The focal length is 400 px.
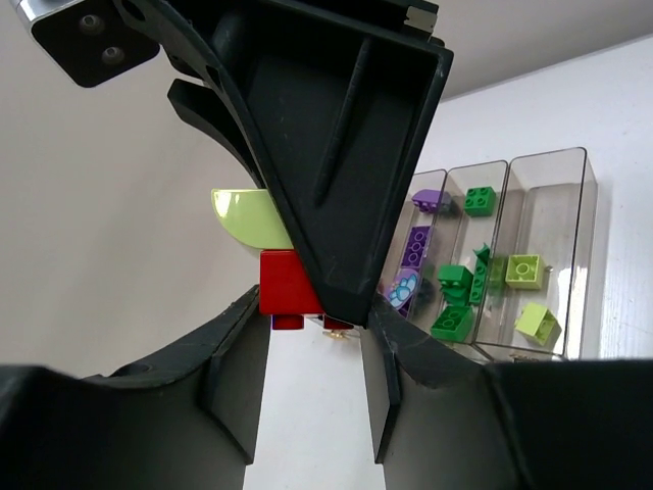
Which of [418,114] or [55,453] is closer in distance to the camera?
[55,453]

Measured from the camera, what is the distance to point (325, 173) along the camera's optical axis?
11.6cm

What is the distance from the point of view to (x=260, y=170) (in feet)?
0.378

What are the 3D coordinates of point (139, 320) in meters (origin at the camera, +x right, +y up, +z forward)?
(-0.275, -0.100, 0.574)

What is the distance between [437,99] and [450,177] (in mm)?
427

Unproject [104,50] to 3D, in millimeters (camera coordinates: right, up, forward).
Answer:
(-98, 87, 171)

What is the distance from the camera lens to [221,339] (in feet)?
0.306

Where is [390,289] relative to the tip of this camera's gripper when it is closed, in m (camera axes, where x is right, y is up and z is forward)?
(0.085, -0.034, 0.369)

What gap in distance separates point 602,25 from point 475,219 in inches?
12.47

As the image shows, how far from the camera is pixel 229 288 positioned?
68.9 cm

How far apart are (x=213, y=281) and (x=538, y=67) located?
0.618 m

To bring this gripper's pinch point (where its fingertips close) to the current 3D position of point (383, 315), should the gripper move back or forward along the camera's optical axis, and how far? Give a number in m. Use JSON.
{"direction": "back", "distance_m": 0.041}

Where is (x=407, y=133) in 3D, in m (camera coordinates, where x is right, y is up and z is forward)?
(0.023, 0.035, 0.118)

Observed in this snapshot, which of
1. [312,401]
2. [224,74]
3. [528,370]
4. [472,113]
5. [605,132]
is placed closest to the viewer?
[528,370]

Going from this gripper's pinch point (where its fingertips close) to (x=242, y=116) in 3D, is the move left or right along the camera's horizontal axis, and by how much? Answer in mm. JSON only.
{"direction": "left", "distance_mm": 19}

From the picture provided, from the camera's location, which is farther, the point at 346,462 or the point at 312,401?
the point at 312,401

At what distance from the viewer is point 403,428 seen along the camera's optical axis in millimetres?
63

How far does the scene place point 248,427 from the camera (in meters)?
0.109

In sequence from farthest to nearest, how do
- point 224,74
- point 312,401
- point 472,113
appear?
point 472,113 → point 312,401 → point 224,74

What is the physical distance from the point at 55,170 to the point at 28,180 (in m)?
0.032

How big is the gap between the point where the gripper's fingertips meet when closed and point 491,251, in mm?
325

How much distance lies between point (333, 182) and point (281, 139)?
20mm

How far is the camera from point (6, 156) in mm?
464

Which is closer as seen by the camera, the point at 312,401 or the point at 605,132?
the point at 605,132

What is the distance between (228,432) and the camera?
0.089 metres

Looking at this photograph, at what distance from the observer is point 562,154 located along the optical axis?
1.405ft

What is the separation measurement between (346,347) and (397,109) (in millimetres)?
477
